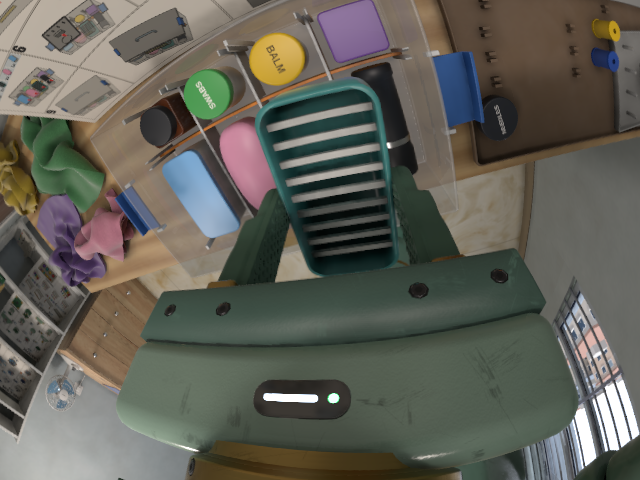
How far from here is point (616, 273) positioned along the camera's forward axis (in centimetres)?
50.6

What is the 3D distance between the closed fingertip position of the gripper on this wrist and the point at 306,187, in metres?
0.036

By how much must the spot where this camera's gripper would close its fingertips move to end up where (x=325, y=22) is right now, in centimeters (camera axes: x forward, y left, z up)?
(2.7, 0.6, 15.8)

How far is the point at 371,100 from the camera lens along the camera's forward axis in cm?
11.5

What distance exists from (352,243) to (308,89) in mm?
114

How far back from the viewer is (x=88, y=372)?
1.266 metres

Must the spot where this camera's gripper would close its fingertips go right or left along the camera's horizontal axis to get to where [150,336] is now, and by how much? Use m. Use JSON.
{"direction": "left", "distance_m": 0.061}

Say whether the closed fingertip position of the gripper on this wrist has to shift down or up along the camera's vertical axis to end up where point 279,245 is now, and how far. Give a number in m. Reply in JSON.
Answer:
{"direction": "down", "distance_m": 0.030}

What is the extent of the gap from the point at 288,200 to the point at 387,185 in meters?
0.054

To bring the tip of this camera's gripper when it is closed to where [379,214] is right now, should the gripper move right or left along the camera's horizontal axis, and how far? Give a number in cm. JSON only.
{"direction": "right", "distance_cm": 2.5}

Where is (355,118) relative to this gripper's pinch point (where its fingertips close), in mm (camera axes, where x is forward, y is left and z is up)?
(-2, -11, 45)

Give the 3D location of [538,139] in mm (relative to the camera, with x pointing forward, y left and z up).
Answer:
(258, -291, 134)

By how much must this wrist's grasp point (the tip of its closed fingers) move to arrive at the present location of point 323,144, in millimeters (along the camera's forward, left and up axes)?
(10, 8, 32)

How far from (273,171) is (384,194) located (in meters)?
0.077

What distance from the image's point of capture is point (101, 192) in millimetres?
360

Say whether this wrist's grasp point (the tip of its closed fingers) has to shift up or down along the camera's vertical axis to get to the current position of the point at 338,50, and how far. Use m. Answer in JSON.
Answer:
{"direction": "up", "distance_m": 0.138}

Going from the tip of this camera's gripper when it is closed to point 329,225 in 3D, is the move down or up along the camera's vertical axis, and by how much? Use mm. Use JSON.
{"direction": "down", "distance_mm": 18}

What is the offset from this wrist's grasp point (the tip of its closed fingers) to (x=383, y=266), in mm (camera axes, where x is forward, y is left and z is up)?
(21, -31, -44)

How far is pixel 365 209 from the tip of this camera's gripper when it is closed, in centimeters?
4.5

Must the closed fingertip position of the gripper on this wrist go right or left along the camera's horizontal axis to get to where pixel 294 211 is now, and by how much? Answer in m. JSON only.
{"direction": "left", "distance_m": 0.025}
